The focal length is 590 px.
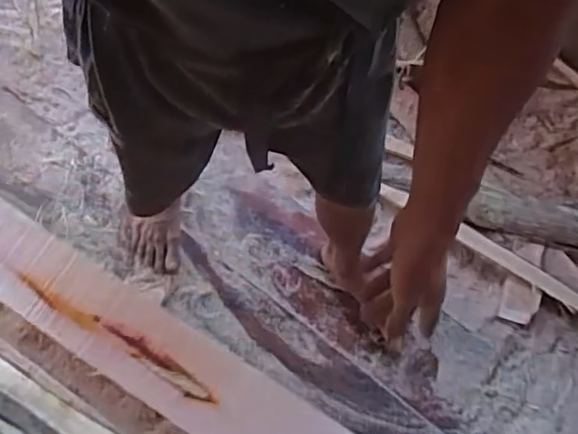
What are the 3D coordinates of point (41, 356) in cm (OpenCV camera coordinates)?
(-54.1, 30.3, 129.3)

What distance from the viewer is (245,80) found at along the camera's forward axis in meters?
0.523

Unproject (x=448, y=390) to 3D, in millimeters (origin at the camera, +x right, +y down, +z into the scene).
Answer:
(320, 347, 1240)

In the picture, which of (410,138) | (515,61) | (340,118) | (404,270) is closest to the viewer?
(515,61)

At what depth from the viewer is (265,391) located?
674mm

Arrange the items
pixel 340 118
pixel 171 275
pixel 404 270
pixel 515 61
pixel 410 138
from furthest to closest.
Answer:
pixel 410 138 > pixel 171 275 > pixel 340 118 > pixel 404 270 > pixel 515 61

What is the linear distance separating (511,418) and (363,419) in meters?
0.294

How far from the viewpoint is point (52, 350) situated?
51.32 inches

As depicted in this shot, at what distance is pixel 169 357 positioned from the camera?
658 millimetres

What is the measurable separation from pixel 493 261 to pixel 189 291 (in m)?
0.654

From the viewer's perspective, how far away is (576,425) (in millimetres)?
1203

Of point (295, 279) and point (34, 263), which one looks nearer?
point (34, 263)

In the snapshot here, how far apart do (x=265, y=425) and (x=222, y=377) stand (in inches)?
2.69

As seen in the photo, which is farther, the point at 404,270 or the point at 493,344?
the point at 493,344

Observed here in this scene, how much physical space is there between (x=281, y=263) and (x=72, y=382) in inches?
20.71

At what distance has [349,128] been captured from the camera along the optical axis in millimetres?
668

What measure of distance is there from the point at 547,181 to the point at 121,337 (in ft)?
3.390

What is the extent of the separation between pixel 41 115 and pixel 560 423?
4.116 feet

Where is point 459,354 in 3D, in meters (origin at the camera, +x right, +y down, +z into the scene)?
(0.352, 0.282, 1.267)

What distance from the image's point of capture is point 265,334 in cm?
122.4

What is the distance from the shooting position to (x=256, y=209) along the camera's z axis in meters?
1.300

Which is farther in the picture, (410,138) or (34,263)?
(410,138)

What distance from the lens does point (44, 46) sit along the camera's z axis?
51.68 inches
